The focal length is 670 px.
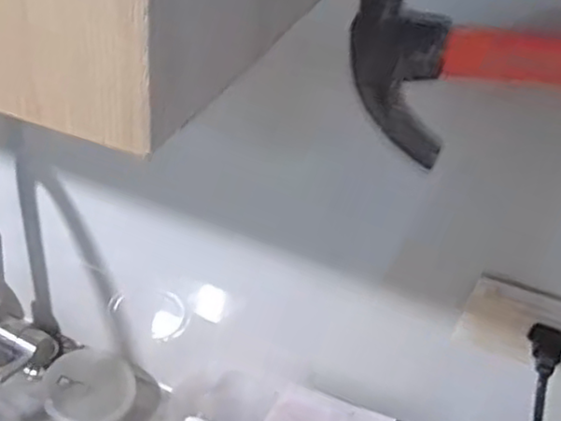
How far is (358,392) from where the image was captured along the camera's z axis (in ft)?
2.387

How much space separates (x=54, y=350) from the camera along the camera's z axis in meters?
0.807

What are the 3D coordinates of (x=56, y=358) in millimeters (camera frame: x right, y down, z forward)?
(-281, 189, 804)

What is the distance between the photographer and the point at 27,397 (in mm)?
796

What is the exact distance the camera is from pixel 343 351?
735 millimetres

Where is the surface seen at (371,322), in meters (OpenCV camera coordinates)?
(0.083, 0.114, 0.721)

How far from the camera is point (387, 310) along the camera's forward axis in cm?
71.1

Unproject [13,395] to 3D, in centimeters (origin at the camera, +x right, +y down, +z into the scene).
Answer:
(-33.9, 23.9, 79.9)

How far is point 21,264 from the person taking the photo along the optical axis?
0.820 metres

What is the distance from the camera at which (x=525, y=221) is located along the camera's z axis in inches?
25.10

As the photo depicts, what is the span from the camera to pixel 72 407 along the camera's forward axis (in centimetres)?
79.1

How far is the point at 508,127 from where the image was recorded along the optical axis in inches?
24.65
